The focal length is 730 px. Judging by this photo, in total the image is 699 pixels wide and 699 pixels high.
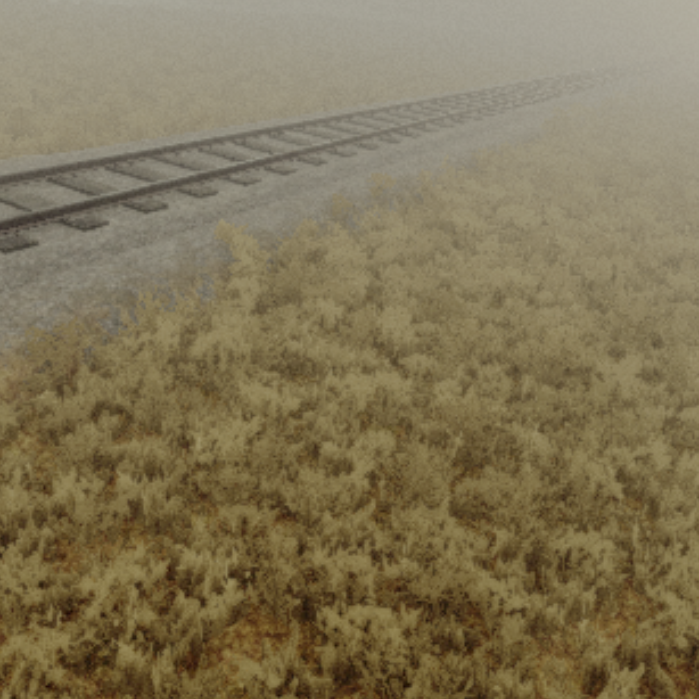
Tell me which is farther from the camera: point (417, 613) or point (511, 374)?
point (511, 374)

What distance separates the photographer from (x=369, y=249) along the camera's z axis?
38.6 feet

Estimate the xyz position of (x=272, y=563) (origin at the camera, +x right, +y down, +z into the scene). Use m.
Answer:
(-0.50, 1.44, 5.70)

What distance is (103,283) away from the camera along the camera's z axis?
29.7 ft

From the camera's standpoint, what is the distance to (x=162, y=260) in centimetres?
978

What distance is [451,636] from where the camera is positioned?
5.58 m

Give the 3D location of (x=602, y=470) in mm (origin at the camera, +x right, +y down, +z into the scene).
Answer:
(2298, 1055, 6672)

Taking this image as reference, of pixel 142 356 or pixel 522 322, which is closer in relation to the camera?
pixel 142 356

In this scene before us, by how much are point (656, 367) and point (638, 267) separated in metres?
3.82

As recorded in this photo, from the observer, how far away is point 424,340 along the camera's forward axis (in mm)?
9225

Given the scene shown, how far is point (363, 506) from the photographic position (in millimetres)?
6824

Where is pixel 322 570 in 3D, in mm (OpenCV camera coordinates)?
(-154, 1529, 5788)

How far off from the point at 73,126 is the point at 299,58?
16.2 metres

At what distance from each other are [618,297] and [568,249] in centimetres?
220

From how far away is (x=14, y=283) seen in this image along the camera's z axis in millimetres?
8775

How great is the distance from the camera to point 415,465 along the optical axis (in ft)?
22.1

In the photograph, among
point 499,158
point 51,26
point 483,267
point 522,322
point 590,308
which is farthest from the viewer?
point 51,26

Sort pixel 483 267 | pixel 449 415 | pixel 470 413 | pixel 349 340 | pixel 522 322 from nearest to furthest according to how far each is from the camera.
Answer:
pixel 470 413, pixel 449 415, pixel 349 340, pixel 522 322, pixel 483 267

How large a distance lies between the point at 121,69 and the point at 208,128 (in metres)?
6.47

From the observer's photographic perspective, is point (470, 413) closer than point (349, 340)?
Yes

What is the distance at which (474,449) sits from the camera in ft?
23.8

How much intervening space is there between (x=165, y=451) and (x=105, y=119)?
37.6ft
